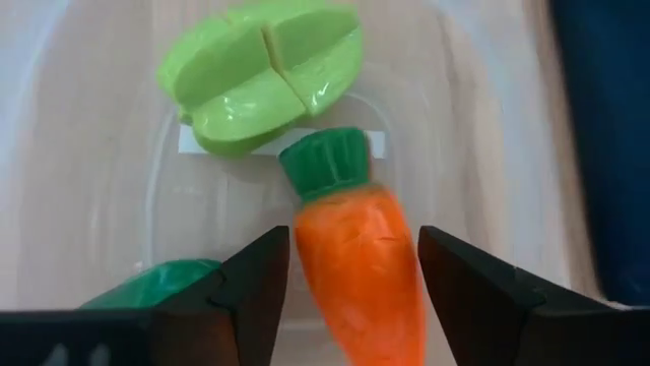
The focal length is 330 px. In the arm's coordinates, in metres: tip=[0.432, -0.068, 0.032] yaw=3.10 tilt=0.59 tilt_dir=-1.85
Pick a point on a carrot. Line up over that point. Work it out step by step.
Carrot: pixel (352, 234)
Spot straight below the gripper: (357, 243)
Offset right in the picture ≈ -0.005 m
Offset up in the picture ≈ 0.002 m
Picture right, in the arm's axes = (cos(yaw), sin(yaw)) = (cos(3.10), sin(3.10)) = (-0.999, 0.042)
Picture up, in the arm's axes = (-sin(yaw), cos(yaw)) = (-0.042, -0.999)
Move = offset right · picture right + offset up · picture up = -0.005 · (-0.999, 0.042) + 0.002 · (-0.042, -0.999) = (0.005, -0.002) m
Target = tip + move = (0.432, -0.068) + (0.005, -0.002) = (0.437, -0.070) m
Length of the move = √(0.005² + (-0.002)²) = 0.005 m
Lined up before moving (within 0.02 m)? 0.005 < 0.02, so yes
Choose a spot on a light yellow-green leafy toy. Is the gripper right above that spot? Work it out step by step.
Light yellow-green leafy toy: pixel (260, 67)
Spot straight below the gripper: (357, 243)
Offset right in the picture ≈ -0.033 m
Offset up in the picture ≈ 0.052 m
Picture right, in the arm's axes = (cos(yaw), sin(yaw)) = (cos(3.10), sin(3.10)) = (-0.999, 0.042)
Picture up, in the arm's axes = (-sin(yaw), cos(yaw)) = (-0.042, -0.999)
Move = offset right · picture right + offset up · picture up = -0.033 · (-0.999, 0.042) + 0.052 · (-0.042, -0.999) = (0.031, -0.053) m
Target = tip + move = (0.432, -0.068) + (0.031, -0.053) = (0.463, -0.121) m
Length of the move = √(0.031² + (-0.053)²) = 0.061 m
Lined up (within 0.02 m)? 0.061 ≥ 0.02, so no
